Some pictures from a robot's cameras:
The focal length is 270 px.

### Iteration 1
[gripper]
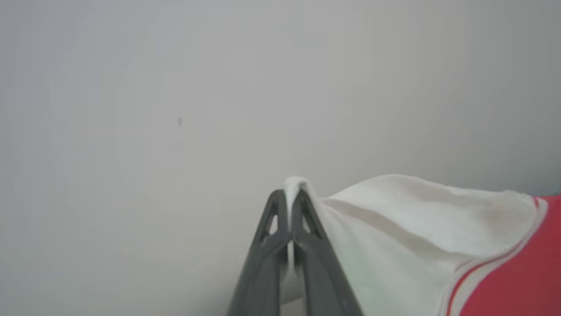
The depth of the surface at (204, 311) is 61.7 cm.

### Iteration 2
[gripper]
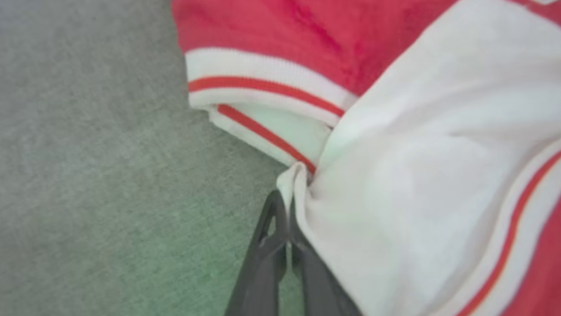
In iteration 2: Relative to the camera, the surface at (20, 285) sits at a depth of 12.1 cm.

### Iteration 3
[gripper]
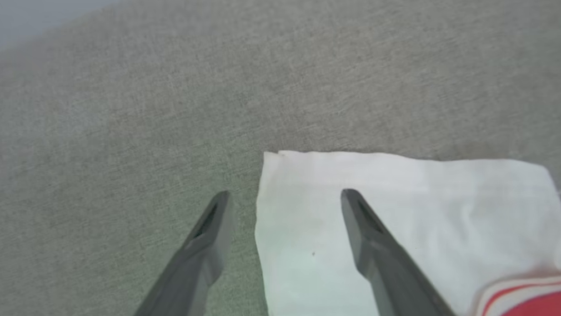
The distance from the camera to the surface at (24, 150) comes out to 16.6 cm.

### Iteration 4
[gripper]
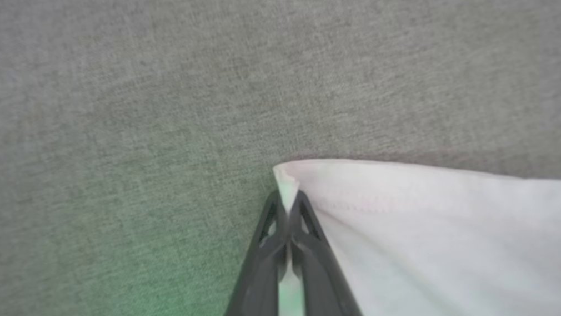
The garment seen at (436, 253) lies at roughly 10.0 cm from the camera.
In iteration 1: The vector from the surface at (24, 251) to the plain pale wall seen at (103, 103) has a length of 32.8 cm.
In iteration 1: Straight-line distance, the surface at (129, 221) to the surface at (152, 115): 20.3 cm.
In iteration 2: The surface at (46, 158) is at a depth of 12.8 cm.
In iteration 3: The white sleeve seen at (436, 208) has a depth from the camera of 14.3 cm.
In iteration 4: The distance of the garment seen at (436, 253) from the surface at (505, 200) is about 3.5 cm.
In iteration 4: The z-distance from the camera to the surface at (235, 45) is 10.2 cm.
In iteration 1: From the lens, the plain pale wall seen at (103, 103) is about 39.0 cm away.
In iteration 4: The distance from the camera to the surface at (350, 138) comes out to 10.5 cm.
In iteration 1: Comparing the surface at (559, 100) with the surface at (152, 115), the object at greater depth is the surface at (559, 100).
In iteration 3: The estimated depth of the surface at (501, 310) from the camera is 13.3 cm.
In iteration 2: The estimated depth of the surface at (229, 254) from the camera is 11.3 cm.
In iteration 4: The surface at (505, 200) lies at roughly 10.1 cm from the camera.
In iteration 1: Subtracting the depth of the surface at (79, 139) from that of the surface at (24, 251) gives 7.2 cm.
